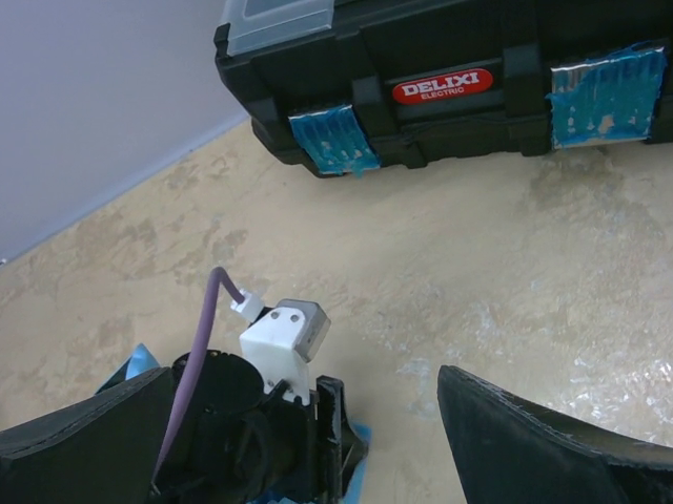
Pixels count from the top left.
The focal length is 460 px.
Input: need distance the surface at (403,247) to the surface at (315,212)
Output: roughly 12.4 centimeters
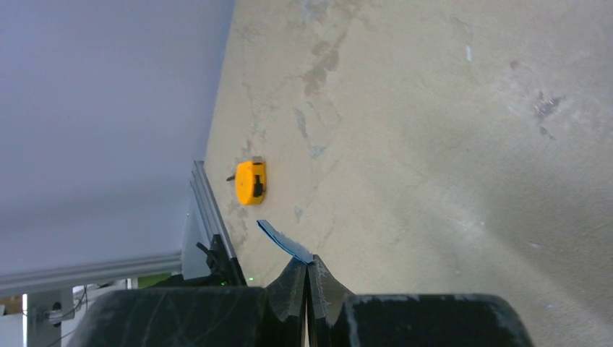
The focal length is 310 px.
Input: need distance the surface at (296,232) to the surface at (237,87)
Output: roughly 26.5 centimeters
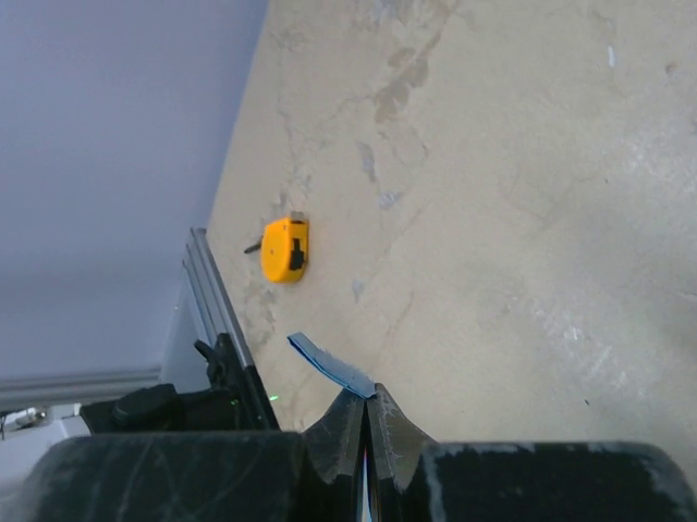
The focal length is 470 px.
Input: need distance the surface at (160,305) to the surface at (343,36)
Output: roughly 53.1 centimeters
